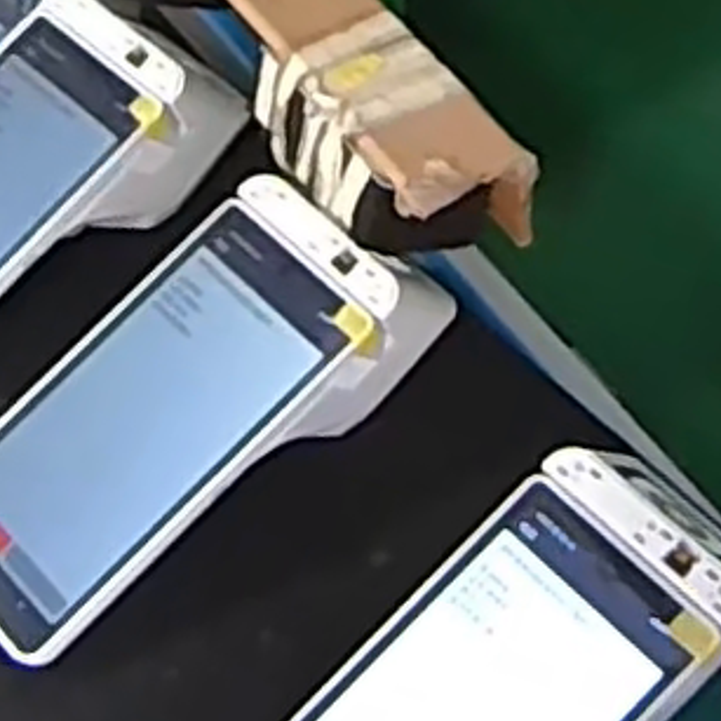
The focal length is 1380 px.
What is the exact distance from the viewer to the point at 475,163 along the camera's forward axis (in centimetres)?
47.6

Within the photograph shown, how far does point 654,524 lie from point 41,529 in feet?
0.70

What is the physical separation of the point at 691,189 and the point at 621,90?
6.8 cm

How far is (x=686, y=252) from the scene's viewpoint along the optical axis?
776 mm

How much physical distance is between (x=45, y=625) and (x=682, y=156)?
0.46m

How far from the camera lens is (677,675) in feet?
1.35

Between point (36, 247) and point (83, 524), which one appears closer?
point (83, 524)

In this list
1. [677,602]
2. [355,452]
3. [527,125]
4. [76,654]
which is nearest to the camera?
[677,602]

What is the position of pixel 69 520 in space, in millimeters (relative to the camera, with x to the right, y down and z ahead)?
(-103, 57, 488)

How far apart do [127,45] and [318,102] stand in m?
0.10

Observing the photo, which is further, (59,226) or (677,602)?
(59,226)

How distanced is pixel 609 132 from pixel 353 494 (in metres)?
0.34

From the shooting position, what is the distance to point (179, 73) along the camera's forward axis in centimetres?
55.3

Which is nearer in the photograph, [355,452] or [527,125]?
[355,452]

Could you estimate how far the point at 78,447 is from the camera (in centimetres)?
49.8

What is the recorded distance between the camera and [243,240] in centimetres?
51.1

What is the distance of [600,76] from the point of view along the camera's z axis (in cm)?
75.1

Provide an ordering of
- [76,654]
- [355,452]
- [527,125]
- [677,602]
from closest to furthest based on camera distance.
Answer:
[677,602], [76,654], [355,452], [527,125]

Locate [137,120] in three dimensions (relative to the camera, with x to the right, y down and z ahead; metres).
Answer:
(-0.086, -0.092, 0.547)

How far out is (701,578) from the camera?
0.42 m

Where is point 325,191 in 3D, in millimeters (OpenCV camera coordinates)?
(-13, -60, 503)

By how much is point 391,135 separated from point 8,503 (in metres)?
0.19

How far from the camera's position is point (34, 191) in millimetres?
544
